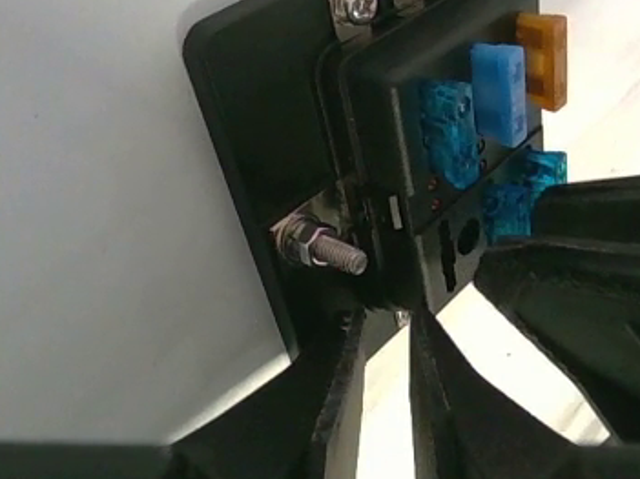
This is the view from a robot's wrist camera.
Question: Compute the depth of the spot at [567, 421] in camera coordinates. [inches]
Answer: Seen from the camera, the spot at [567, 421] lies at a depth of 11.4in.

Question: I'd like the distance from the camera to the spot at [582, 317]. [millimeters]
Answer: The spot at [582, 317] appears at a camera distance of 113mm.

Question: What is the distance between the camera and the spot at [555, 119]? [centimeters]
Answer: The spot at [555, 119] sits 19.8cm from the camera.

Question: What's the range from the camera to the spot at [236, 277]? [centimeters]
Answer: The z-distance from the camera to the spot at [236, 277] is 13.3cm.

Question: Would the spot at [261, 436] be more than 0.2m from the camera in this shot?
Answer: no

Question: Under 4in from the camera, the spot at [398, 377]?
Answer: no

